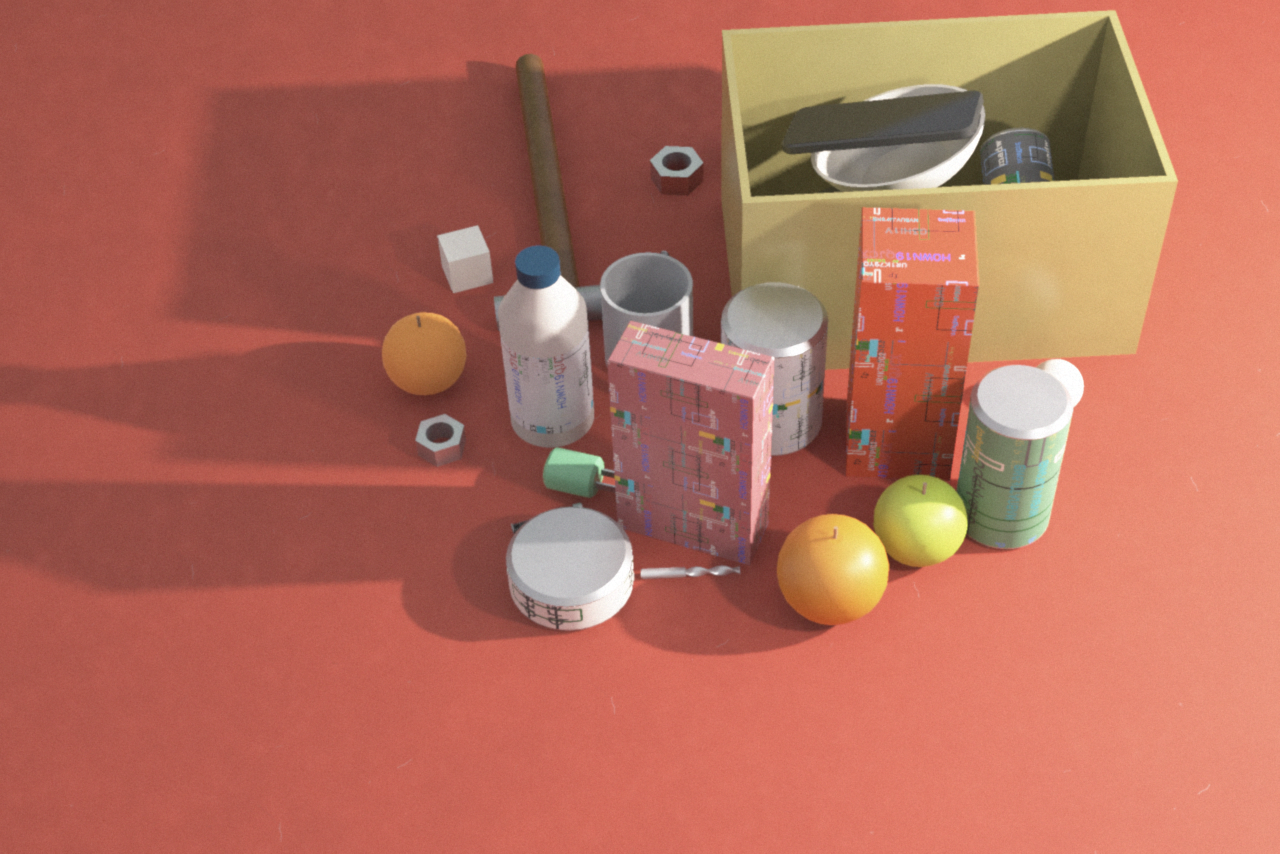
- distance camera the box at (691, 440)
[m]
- 1.18 meters
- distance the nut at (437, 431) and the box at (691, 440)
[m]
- 0.24 meters
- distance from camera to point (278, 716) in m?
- 1.19 meters
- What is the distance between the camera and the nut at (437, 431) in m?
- 1.34 meters
